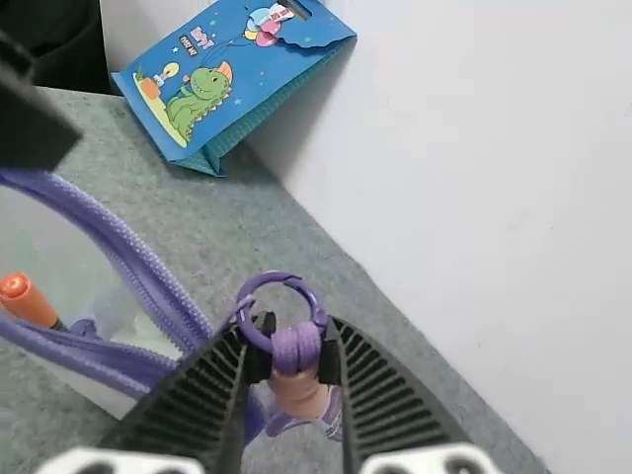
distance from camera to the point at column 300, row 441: 12.5 inches.
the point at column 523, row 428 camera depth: 17.2 inches.
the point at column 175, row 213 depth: 17.3 inches.
